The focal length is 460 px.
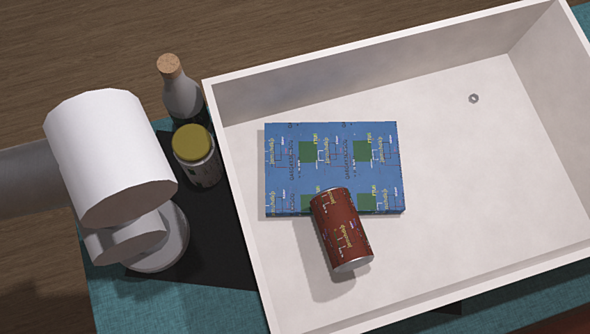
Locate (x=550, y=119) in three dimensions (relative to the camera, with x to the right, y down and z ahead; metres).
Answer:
(0.468, -0.087, 0.833)

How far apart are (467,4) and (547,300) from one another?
4.420 feet

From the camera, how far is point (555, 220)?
2.634ft

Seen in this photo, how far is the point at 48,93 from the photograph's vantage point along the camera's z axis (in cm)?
158.0

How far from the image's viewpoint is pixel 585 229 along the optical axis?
0.800 meters

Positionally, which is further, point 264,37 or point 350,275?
point 264,37

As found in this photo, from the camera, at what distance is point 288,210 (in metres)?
0.757

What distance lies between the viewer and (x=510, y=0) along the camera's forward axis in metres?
1.788

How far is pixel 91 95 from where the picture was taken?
16.57 inches

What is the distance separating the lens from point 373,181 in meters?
0.779

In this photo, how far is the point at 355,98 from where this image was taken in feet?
2.810

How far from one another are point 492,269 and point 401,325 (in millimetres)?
184

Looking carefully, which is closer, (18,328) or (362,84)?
(362,84)

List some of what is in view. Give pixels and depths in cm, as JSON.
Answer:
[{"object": "jar", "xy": [197, 154], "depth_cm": 65.4}, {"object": "book", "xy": [331, 163], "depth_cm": 78.5}, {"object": "bottle", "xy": [182, 94], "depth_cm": 65.9}, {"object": "can", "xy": [341, 229], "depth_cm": 67.9}]

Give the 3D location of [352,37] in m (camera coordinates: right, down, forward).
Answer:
(0.215, -0.486, 1.705)

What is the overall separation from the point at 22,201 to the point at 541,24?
0.826 metres

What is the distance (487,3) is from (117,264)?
65.79 inches

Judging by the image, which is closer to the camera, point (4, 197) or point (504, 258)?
point (4, 197)
